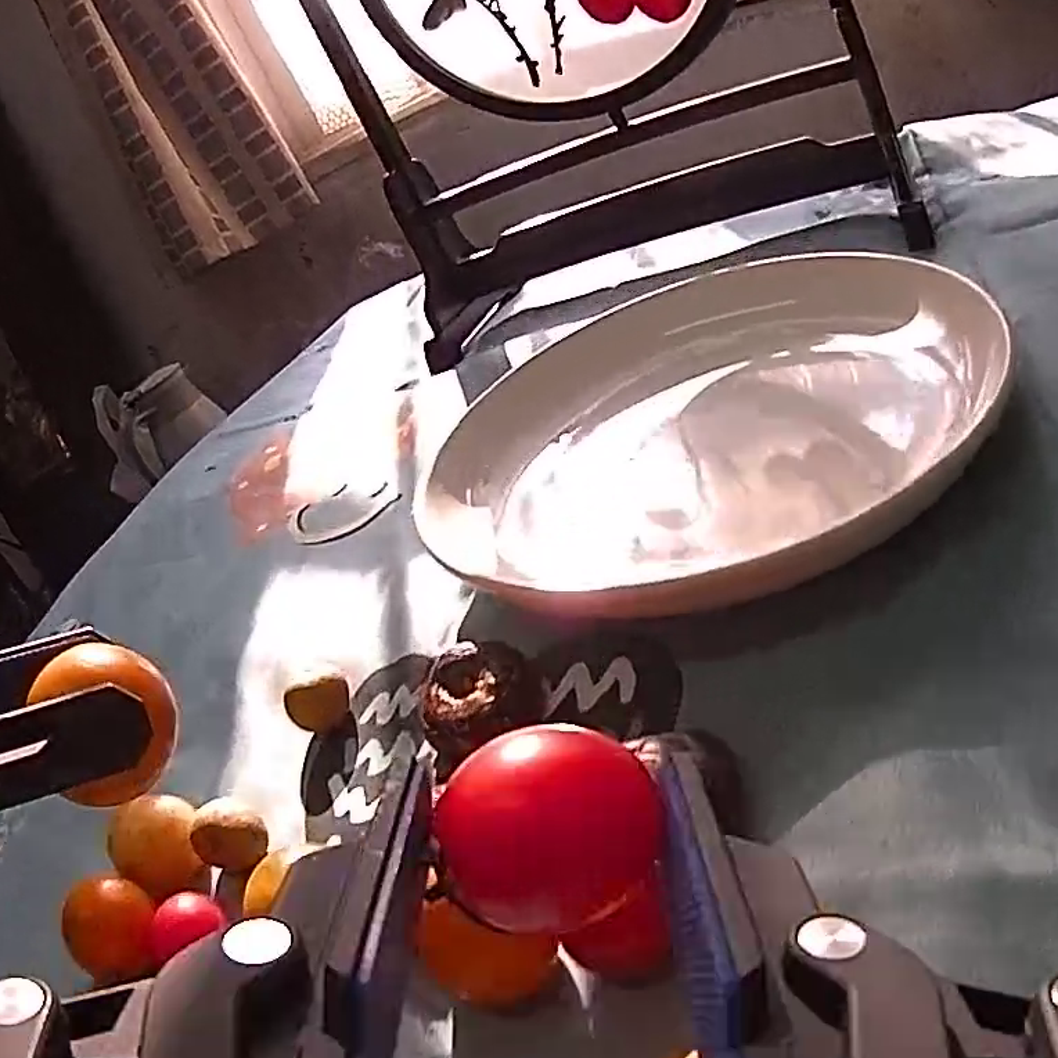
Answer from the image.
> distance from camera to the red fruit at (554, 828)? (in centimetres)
Estimated at 10.9 centimetres.
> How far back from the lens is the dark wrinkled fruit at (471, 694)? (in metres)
Estimated at 0.275 metres.
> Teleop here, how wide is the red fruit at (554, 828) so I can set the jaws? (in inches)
1.3 inches, roughly.
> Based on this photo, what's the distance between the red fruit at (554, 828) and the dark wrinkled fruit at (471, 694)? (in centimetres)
About 16.9 centimetres.
